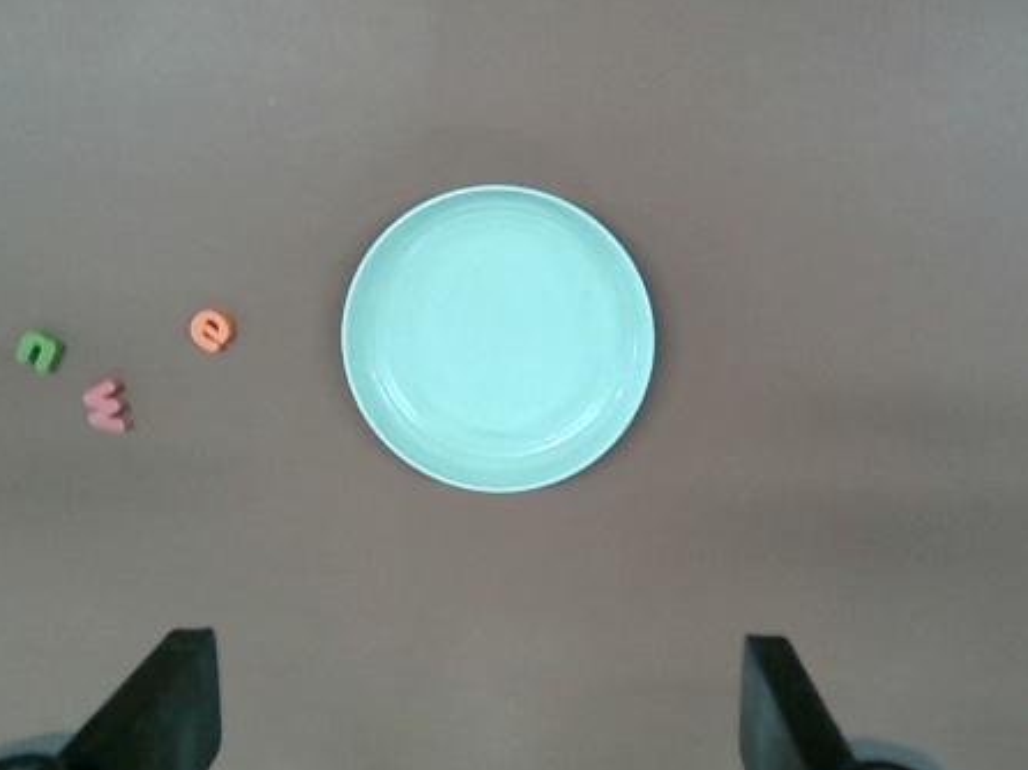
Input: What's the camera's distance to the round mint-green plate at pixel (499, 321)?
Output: ~58.4cm
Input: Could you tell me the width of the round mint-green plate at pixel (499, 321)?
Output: ~19.8cm
